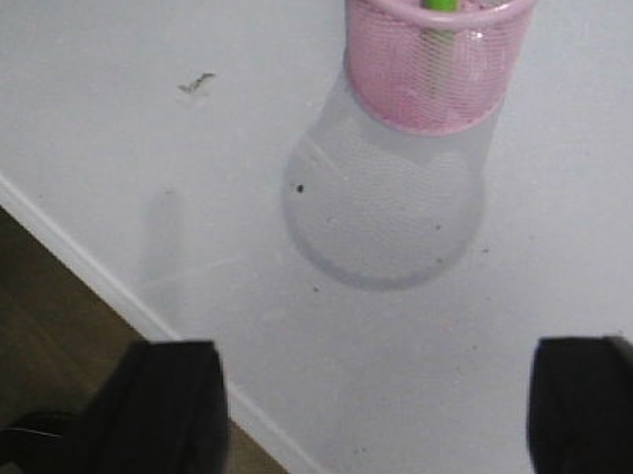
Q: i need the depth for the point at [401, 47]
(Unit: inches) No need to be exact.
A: around 12 inches
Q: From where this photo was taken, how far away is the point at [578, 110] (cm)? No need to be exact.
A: around 36 centimeters
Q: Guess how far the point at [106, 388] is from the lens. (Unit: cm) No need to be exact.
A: around 10 centimeters
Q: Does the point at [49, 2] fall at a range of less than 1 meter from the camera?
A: yes
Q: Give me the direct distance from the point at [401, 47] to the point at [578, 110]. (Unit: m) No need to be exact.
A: around 0.11 meters
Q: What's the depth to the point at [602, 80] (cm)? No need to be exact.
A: around 36 centimeters
